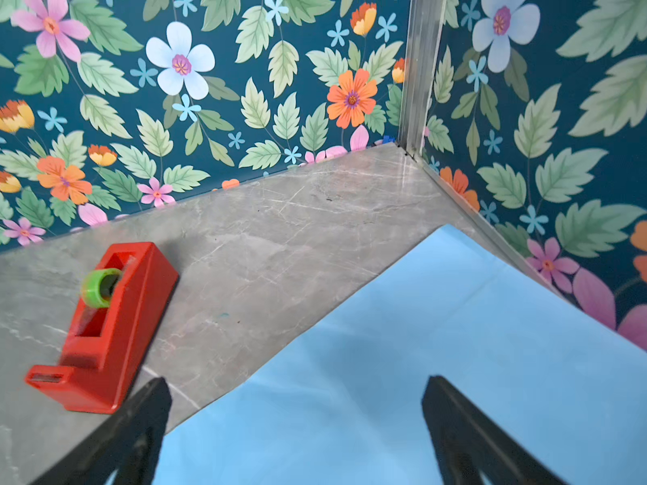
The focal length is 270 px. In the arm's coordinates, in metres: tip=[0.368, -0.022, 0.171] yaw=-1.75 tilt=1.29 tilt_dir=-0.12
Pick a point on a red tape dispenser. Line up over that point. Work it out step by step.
Red tape dispenser: at (127, 288)
Where the gripper would land: (335, 470)
Error right in the image ≈ -0.189 m
Error up in the image ≈ 0.131 m
Image right, in the arm's axes = (cos(yaw), sin(yaw)) = (cos(-1.75), sin(-1.75)) = (-0.178, -0.984)
Image up, in the arm's axes = (-sin(yaw), cos(yaw)) = (0.984, -0.178)
Move = error right × image right + error up × image up = -0.189 × (-0.178, -0.984) + 0.131 × (0.984, -0.178) = (0.163, 0.163) m
New position = tip + move = (0.368, -0.022) + (0.163, 0.163) = (0.531, 0.141) m
Distance to move = √(0.163² + 0.163²) = 0.231 m
Lined up already (within 0.02 m)? 0.231 ≥ 0.02, so no
